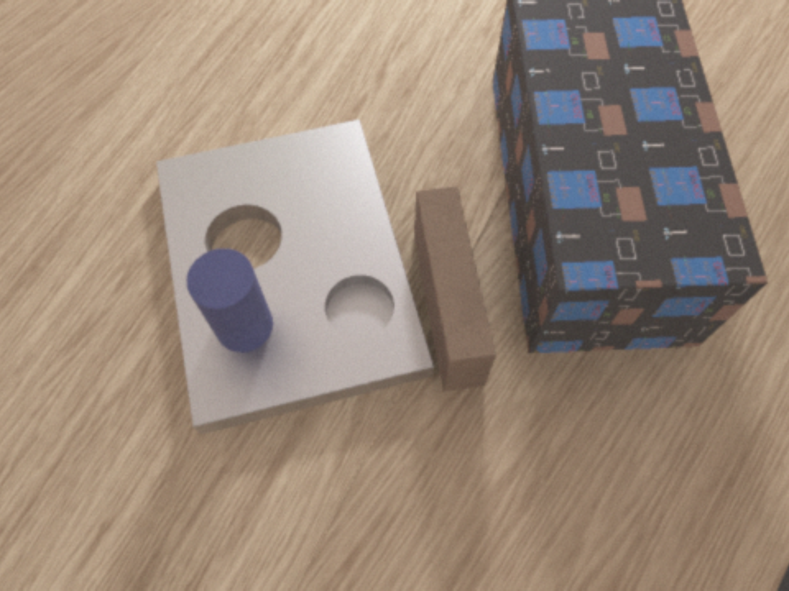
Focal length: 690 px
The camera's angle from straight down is 25°.
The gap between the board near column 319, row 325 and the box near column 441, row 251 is 0.5 cm.
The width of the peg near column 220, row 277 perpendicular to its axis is 3.8 cm.
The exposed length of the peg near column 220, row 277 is 6.9 cm.
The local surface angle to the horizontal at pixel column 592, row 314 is 90°.
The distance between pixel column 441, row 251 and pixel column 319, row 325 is 9.4 cm.
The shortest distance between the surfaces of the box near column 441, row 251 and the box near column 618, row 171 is 3.4 cm.
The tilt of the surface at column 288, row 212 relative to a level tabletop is 1°.
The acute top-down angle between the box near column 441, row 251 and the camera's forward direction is 8°.
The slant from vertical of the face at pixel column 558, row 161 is 90°.
